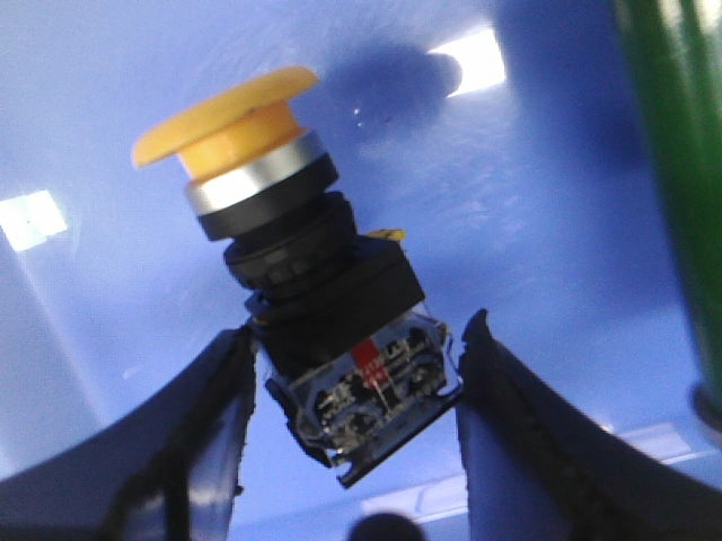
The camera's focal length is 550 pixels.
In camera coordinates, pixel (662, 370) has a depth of 6.5 inches.
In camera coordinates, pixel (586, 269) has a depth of 6.3 inches.
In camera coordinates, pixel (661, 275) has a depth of 6.2 inches.
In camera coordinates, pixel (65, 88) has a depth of 6.3 inches.
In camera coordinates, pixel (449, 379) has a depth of 4.8 inches.
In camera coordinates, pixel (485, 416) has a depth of 4.0 inches.
